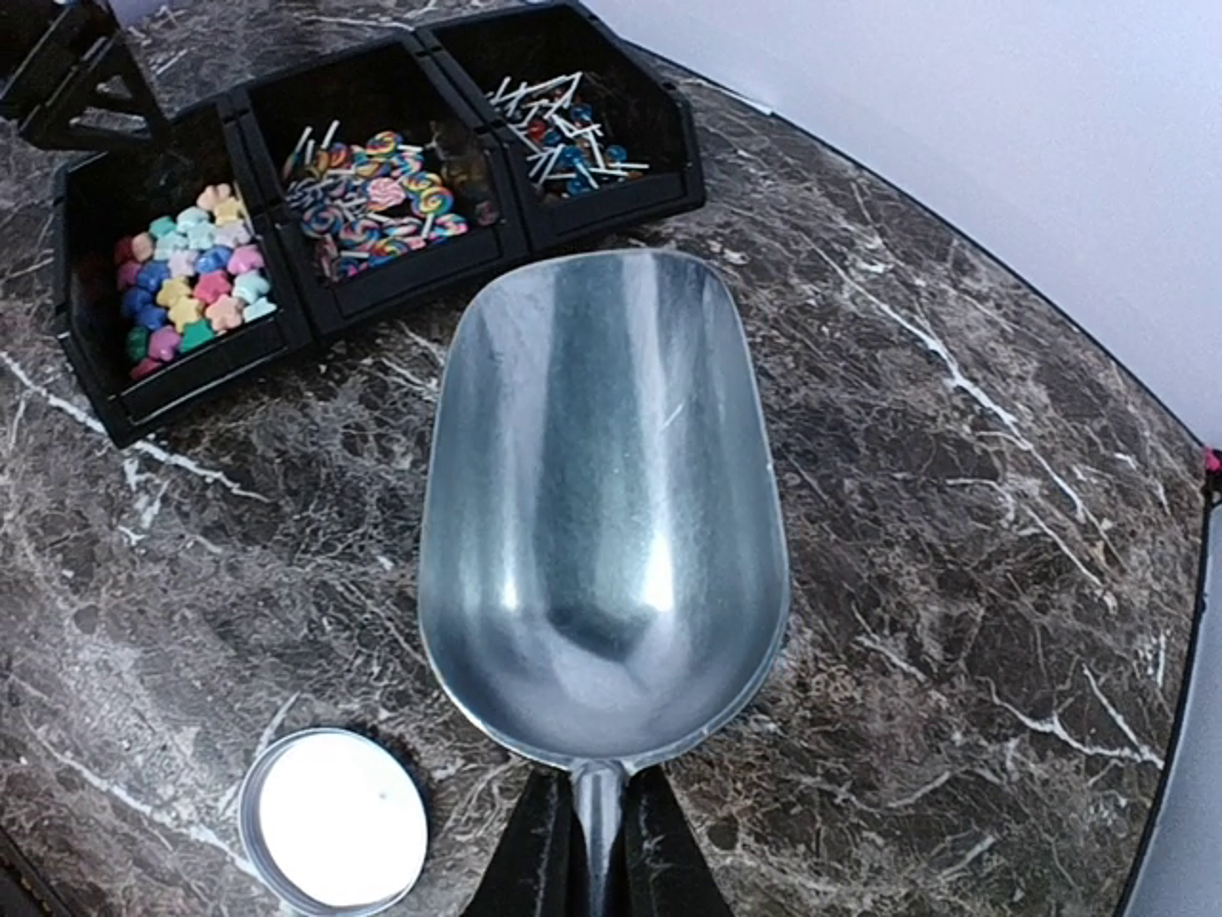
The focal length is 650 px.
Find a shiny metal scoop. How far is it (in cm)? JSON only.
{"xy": [604, 564], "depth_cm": 11.4}
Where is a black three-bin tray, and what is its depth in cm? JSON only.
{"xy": [405, 85], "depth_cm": 36.7}
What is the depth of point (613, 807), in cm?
7.6
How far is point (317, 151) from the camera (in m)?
0.364
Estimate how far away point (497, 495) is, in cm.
11.3
